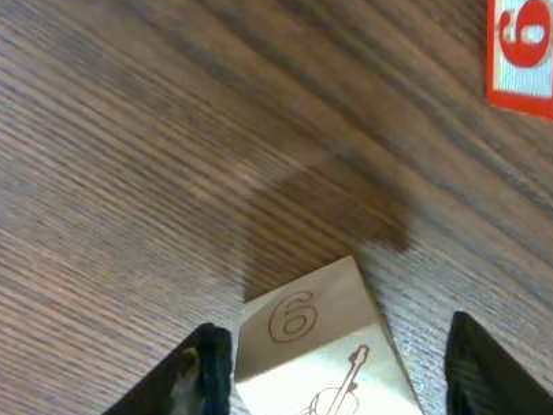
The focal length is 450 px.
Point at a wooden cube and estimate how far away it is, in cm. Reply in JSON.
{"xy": [323, 385], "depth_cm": 8.7}
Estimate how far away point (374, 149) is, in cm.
10.7
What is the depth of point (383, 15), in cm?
9.9
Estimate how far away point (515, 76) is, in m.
0.09
